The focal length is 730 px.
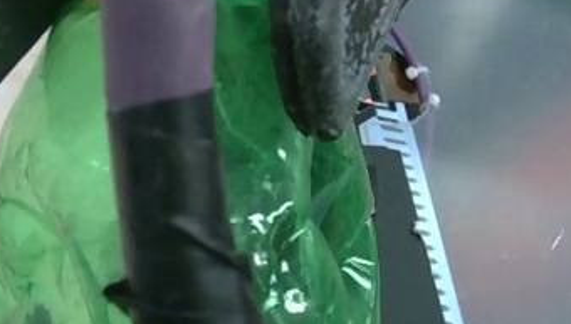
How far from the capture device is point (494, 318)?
1.490 feet

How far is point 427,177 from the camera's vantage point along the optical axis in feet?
1.679

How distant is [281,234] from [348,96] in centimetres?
2.2

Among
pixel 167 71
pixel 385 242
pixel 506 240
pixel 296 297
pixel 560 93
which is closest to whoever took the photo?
pixel 167 71

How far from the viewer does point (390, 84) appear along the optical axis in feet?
1.845

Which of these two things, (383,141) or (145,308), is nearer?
(145,308)

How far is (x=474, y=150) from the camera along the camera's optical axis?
55.0 cm

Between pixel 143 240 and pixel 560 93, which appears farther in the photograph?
pixel 560 93

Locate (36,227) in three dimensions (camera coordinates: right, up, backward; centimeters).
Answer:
(-2.9, -0.7, -8.0)

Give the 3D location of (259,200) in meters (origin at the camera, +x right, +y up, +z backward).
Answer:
(-0.003, -0.004, -0.079)

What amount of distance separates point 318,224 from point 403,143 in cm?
44.6

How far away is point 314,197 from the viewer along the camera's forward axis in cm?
8.6

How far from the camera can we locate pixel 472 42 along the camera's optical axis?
638 mm

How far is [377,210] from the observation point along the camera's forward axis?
471mm

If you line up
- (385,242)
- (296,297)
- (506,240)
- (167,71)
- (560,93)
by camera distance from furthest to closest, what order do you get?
(560,93) → (506,240) → (385,242) → (296,297) → (167,71)

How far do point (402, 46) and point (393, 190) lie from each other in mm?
149

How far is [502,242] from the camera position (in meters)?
0.499

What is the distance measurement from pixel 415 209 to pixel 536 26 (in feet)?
0.949

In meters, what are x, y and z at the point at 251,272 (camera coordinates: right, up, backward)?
(-0.003, -0.009, -0.060)

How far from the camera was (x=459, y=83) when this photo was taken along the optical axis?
59.5 cm

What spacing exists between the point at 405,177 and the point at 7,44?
439mm

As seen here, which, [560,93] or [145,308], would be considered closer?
[145,308]
